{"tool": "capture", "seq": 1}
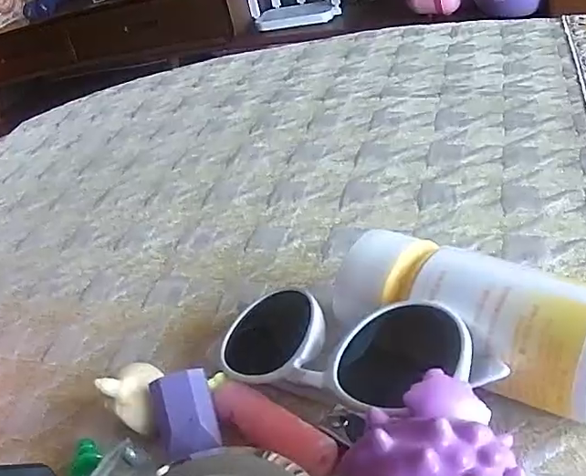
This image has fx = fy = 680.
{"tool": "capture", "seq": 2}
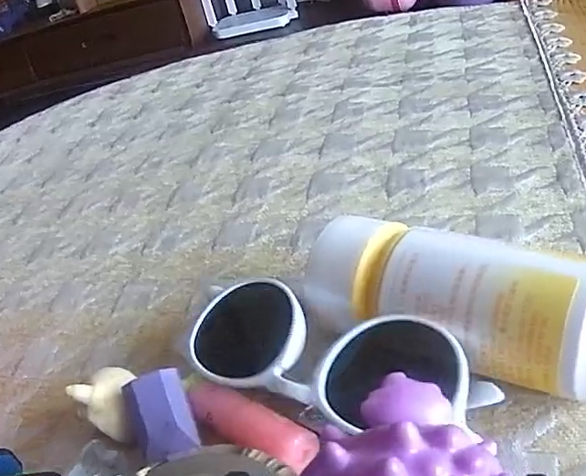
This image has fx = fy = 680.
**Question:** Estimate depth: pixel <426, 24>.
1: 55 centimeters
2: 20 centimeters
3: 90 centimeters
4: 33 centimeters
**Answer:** 1

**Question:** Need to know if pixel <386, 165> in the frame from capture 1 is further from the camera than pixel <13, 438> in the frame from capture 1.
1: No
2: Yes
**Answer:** 2

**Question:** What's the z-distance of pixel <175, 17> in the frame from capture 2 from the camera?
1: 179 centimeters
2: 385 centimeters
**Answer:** 1

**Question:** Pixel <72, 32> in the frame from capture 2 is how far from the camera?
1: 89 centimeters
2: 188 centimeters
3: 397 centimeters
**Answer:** 2

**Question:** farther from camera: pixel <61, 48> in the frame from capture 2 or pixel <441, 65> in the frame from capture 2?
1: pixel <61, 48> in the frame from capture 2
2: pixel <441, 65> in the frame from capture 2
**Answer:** 1

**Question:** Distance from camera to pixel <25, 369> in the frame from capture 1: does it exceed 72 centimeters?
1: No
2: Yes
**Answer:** 1

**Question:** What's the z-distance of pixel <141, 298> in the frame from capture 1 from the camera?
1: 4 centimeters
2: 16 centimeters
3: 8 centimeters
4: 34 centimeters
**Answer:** 4

